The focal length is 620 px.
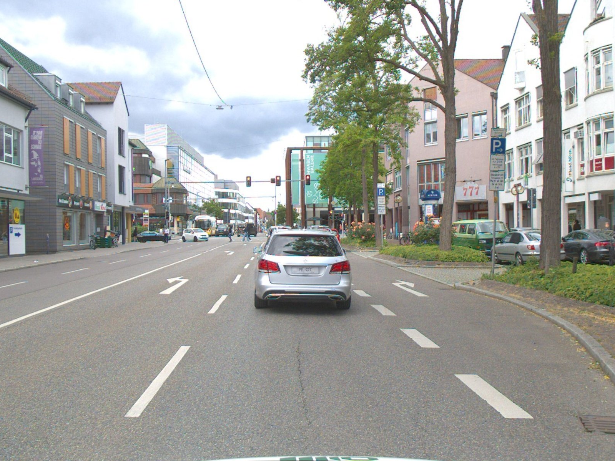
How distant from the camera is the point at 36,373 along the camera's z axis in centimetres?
637

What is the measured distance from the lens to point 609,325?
360 inches

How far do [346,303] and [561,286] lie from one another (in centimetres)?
443

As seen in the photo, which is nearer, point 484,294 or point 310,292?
point 310,292

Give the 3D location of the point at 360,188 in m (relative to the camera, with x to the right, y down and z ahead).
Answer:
(4.31, -3.27, 50.55)

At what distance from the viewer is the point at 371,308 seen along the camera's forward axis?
39.0ft

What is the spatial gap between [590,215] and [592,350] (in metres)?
30.7

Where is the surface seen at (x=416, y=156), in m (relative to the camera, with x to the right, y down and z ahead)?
(10.38, -6.78, 59.38)

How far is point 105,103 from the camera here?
170 ft

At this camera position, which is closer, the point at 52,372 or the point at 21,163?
the point at 52,372

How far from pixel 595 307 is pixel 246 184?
54997 millimetres

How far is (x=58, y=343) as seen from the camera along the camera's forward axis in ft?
26.5

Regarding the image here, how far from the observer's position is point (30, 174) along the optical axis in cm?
3373

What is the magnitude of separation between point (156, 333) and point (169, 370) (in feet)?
8.31

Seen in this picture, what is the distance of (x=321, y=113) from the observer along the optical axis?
4978cm

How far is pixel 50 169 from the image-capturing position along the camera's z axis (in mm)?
37881

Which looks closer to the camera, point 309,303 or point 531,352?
point 531,352

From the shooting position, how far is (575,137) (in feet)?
121

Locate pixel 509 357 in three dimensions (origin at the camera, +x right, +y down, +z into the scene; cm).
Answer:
(244, 146, 753)

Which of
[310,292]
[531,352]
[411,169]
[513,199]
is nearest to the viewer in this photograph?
[531,352]

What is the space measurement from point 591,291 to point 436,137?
174 feet

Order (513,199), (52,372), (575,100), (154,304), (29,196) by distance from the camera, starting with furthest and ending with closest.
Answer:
1. (513,199)
2. (575,100)
3. (29,196)
4. (154,304)
5. (52,372)

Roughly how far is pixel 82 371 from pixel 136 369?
0.55 metres
